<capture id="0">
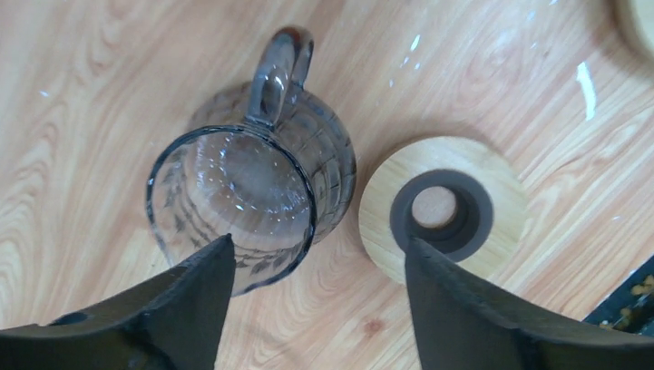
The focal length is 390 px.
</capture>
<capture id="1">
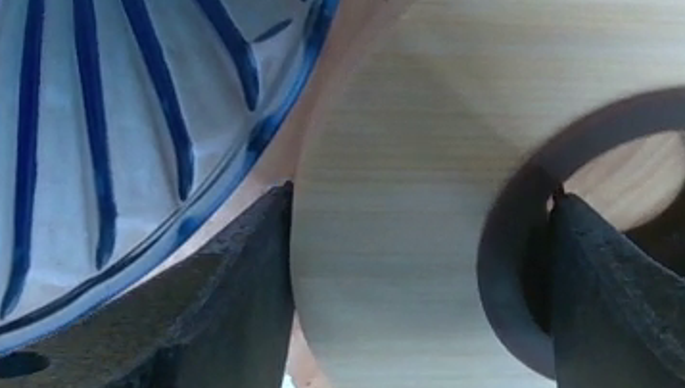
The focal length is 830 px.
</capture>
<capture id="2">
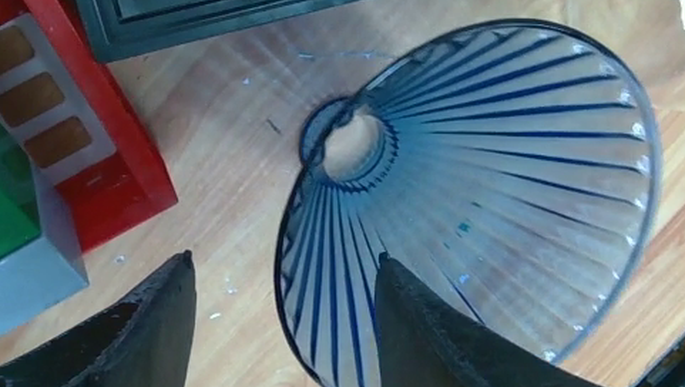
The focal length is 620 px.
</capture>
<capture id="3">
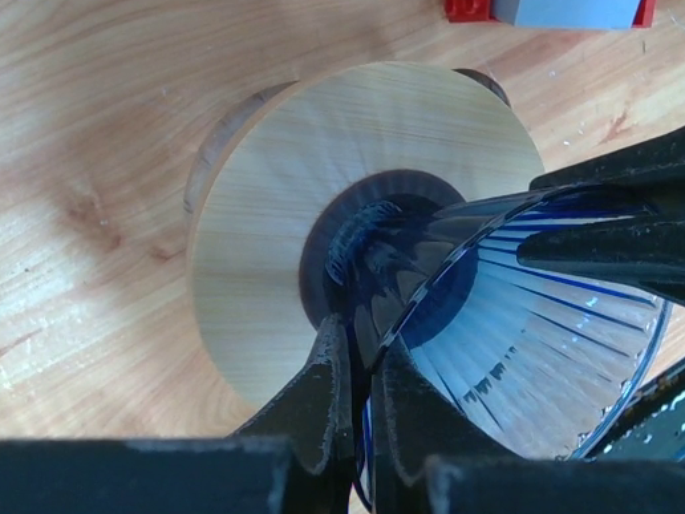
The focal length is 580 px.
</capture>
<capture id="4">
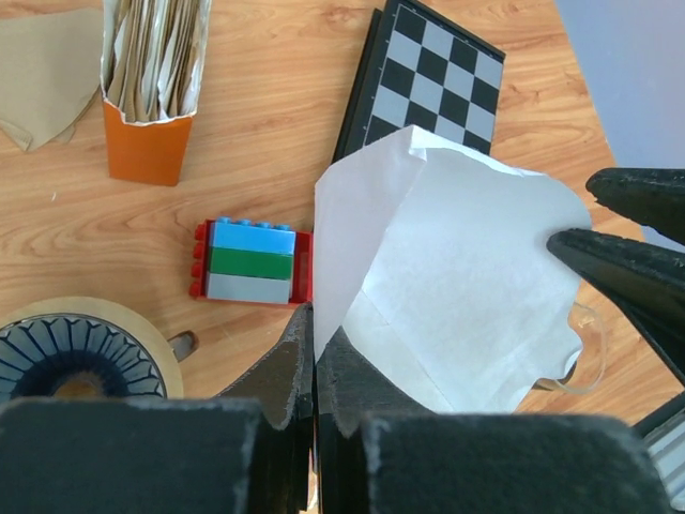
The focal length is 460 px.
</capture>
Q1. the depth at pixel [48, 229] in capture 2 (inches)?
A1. 5.2

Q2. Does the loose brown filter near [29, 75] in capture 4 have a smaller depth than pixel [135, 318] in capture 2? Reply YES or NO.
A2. NO

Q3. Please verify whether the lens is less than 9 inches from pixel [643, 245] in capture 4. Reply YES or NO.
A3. YES

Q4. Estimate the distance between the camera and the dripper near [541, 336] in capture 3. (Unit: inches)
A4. 6.6

